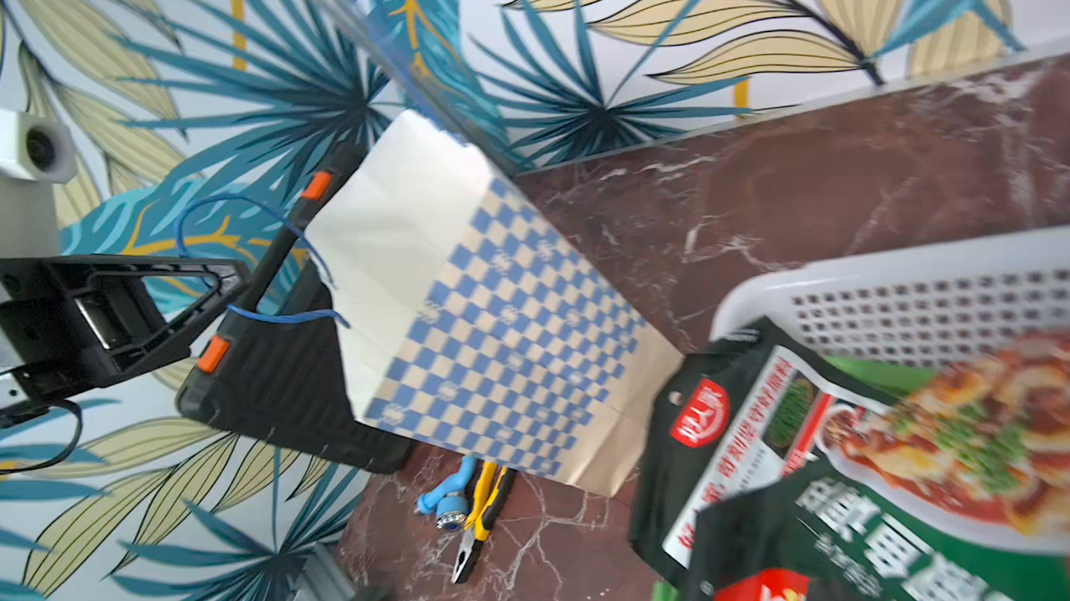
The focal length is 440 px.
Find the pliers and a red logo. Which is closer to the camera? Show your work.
Pliers: pixel (497, 479), depth ≈ 55.9 cm
Red logo: pixel (701, 421), depth ≈ 29.8 cm
Depths: 29.8 < 55.9
Answer: red logo
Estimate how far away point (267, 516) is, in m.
0.696
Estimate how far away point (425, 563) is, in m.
0.578
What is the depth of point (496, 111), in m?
0.777
